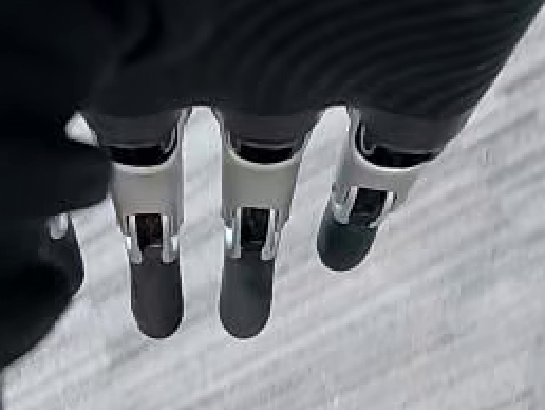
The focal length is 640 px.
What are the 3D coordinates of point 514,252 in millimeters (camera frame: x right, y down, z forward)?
(192, 40, 538)

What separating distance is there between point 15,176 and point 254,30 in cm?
2.8

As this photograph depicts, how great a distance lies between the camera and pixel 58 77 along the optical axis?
0.047m

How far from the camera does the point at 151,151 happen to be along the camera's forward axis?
0.121m

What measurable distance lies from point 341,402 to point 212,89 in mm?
505

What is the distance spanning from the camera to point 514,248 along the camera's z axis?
53.9 cm

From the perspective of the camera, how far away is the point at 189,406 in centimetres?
58.1

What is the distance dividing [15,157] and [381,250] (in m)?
0.538

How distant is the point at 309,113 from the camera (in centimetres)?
8.8

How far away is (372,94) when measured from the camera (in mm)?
81

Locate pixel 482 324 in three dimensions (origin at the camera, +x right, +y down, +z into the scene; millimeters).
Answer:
(169, 97, 528)

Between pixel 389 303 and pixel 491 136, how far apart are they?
0.520 ft

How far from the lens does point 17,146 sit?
0.046 m

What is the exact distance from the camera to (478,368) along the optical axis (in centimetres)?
51.7

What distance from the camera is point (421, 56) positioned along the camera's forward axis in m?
0.075

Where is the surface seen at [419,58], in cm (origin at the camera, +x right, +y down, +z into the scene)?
(1.5, -1.5, 7.5)
